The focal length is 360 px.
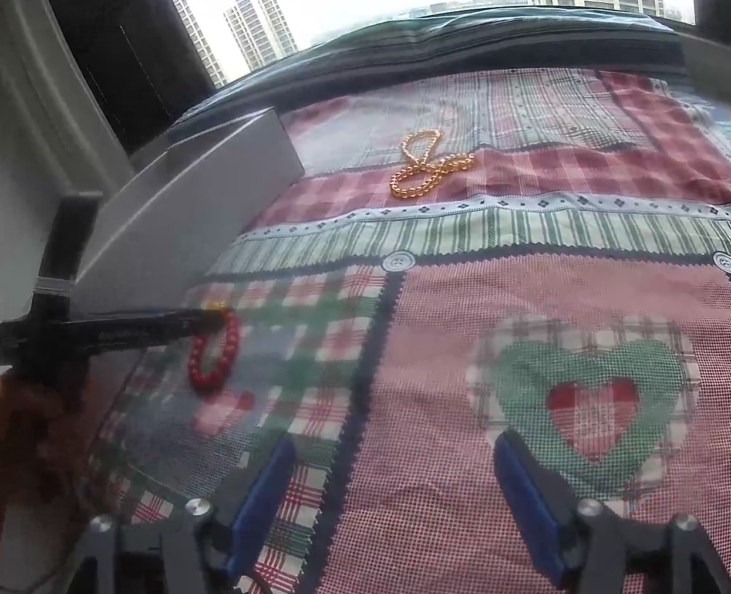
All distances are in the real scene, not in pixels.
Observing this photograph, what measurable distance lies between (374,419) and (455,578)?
88 mm

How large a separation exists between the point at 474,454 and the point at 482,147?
29.8 centimetres

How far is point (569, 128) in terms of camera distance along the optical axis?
1.054 ft

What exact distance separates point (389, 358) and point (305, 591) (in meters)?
0.132

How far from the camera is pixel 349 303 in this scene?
0.785ft

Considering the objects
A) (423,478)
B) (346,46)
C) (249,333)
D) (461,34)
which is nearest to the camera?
(423,478)

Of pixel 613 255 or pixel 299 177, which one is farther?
pixel 299 177

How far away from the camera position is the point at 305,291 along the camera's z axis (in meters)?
0.271

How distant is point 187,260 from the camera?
1.104 feet

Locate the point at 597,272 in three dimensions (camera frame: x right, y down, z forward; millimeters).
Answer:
(141, -19, 188)

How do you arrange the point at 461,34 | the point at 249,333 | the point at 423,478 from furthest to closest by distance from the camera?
the point at 461,34
the point at 249,333
the point at 423,478

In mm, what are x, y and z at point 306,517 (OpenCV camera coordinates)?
(-31, 105, 149)

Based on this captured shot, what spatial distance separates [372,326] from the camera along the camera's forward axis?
0.717 feet

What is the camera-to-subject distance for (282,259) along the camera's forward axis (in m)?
0.311

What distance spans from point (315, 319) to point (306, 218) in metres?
0.140

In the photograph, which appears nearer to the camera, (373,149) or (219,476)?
(219,476)

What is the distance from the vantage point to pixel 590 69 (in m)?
0.432

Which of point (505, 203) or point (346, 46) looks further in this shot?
point (346, 46)

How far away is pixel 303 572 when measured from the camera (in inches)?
5.10

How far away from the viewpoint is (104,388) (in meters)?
0.265

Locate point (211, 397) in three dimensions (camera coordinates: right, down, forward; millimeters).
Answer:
(-108, 66, 226)

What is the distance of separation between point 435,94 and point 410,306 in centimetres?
44.4

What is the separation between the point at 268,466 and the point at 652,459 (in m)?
0.155
